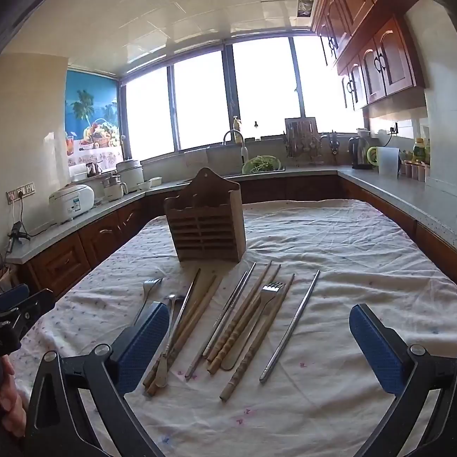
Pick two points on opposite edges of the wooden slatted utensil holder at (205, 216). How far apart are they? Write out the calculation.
Actual span ≈ 18.7 cm
Edge pixels: (199, 170), (208, 259)
Span in pixels = sqrt((208 - 199)^2 + (259 - 170)^2) = 89 px
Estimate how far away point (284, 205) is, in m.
0.688
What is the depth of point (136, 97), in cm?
181.0
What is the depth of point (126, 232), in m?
1.283
